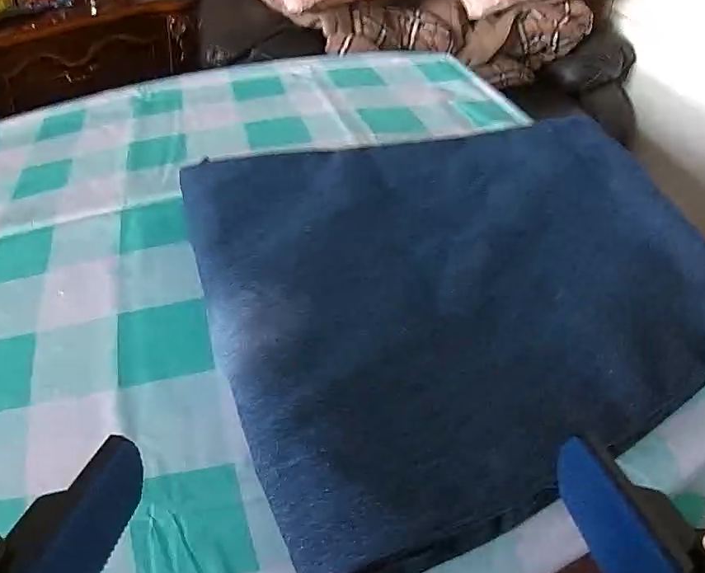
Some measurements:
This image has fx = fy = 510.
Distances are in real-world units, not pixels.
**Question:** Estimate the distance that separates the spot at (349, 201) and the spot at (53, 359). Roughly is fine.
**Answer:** 21 cm

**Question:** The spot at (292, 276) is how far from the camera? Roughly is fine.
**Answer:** 28 cm

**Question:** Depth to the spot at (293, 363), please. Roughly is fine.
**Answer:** 24 cm

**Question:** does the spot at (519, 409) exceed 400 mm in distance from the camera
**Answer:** no

